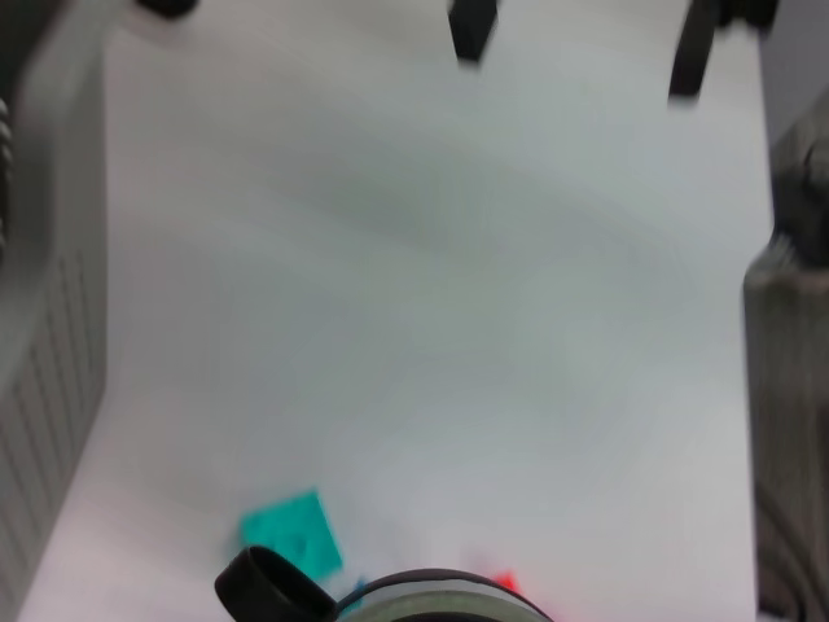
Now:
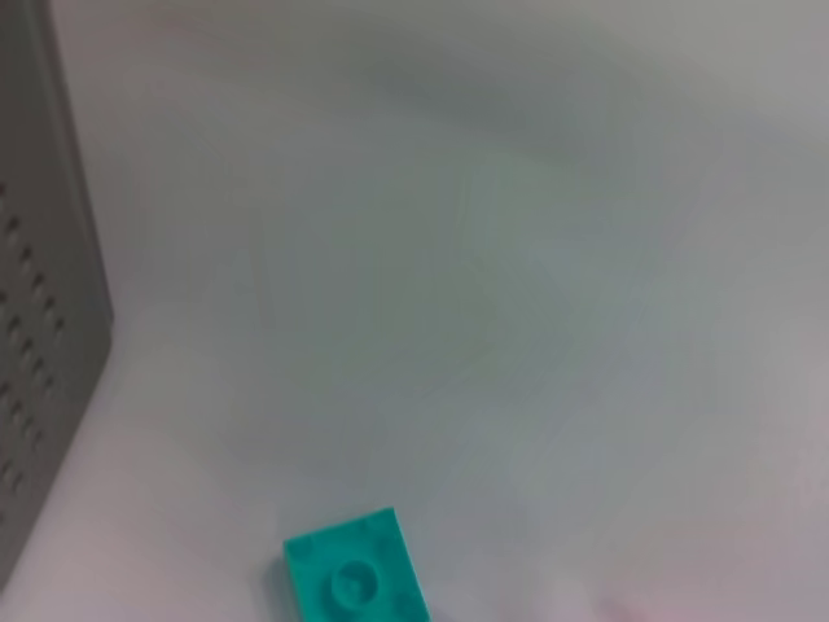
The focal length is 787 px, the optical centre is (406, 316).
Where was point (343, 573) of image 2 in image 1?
[283, 539]
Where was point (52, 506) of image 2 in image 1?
[64, 503]
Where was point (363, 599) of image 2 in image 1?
[297, 552]
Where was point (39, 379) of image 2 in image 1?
[76, 402]
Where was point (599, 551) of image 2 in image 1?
[462, 516]
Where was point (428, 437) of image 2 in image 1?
[338, 443]
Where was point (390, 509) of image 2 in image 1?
[313, 495]
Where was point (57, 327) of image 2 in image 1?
[87, 367]
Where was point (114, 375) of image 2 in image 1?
[104, 408]
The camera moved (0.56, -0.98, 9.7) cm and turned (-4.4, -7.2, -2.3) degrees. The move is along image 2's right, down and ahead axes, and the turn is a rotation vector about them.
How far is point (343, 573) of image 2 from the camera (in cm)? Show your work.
In image 1: (283, 539)
Lens distortion: small
Corrected for the turn = (283, 539) rotated by (4.4, 7.2, 2.3) degrees = (377, 470)
Shift in y = 470 - 573 = -103 px
Pixels from centre = 470 - 316 = 154 px
Depth = (focal length * move down - pixels from centre * move ahead) / shift = (787 * (-0.98) - 154 * 9.7) / (-103) = (-771.26 - 1493.8) / (-103) = -2265.06 / (-103) = 22.0 cm
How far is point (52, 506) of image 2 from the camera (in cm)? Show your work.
In image 1: (64, 503)
Lens distortion: small
Corrected for the turn = (64, 503) rotated by (4.4, 7.2, 2.3) degrees = (174, 422)
Shift in x = 174 - 52 = 122 px
Pixels from centre = 174 - 406 = -232 px
Depth = (focal length * move right - pixels from centre * move ahead) / shift = (787 * 0.56 - (-232) * 9.7) / 122 = (440.72 - (-2250.4)) / 122 = 2691.12 / 122 = 22.1 cm
